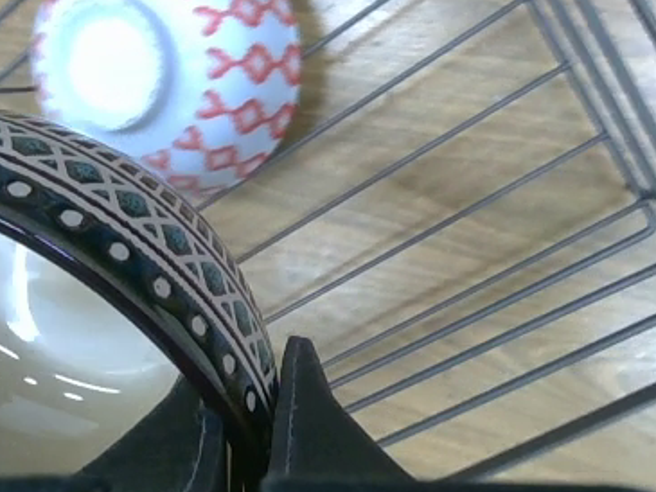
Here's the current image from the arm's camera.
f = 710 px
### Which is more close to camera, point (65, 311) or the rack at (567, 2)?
point (65, 311)

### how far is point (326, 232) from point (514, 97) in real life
around 0.10m

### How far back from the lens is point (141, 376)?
around 0.16m

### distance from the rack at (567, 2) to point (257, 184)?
around 0.15m

